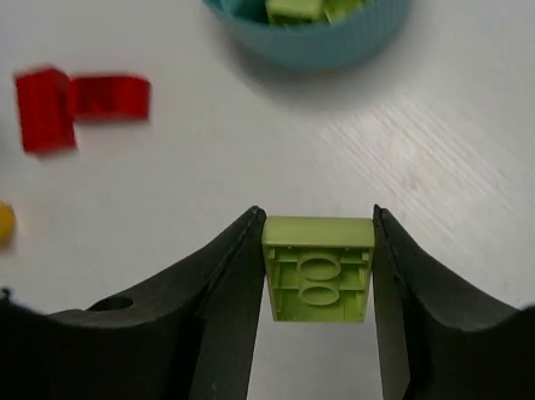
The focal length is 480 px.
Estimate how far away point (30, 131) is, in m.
0.350
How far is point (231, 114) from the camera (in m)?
0.356
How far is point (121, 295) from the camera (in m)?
0.082
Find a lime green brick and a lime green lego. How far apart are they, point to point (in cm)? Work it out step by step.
Lime green brick: at (289, 5), depth ≈ 28.5 cm
Lime green lego: at (317, 256), depth ≈ 13.5 cm
Difference across the image ≈ 12.5 cm
Depth difference = 28.5 - 13.5 = 15.0 cm
Distance = √(difference across the image² + depth difference²) = √(12.5² + 15.0²) = 19.5 cm
